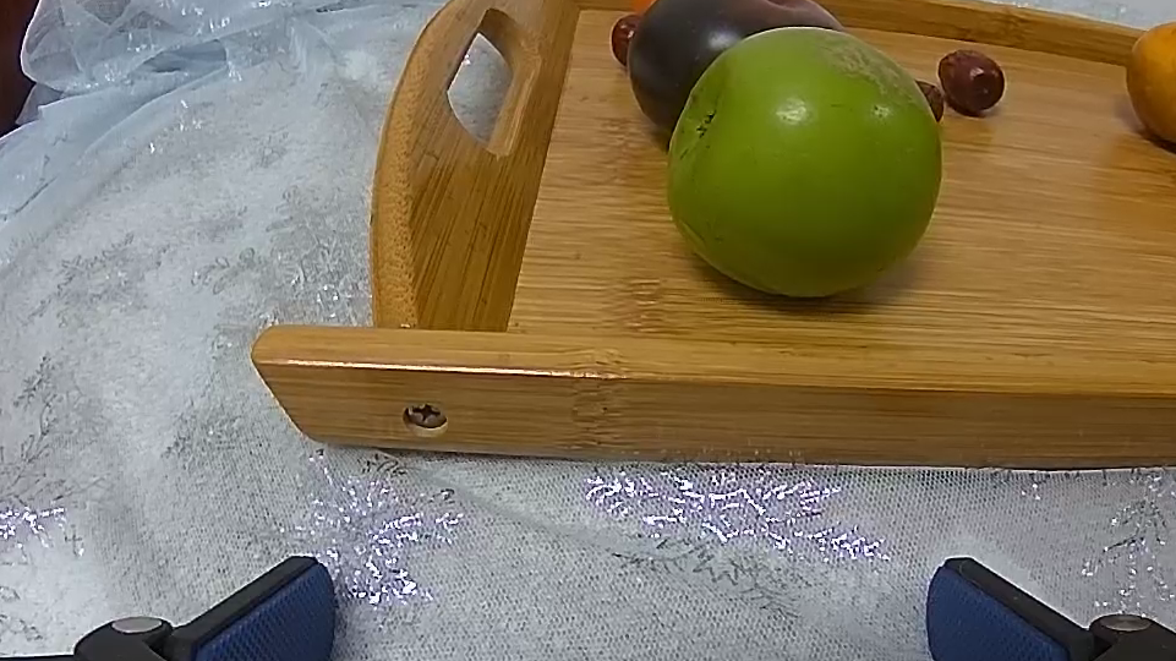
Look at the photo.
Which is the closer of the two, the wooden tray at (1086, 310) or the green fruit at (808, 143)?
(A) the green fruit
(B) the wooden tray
A
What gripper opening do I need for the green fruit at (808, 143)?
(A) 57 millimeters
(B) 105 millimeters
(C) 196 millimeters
A
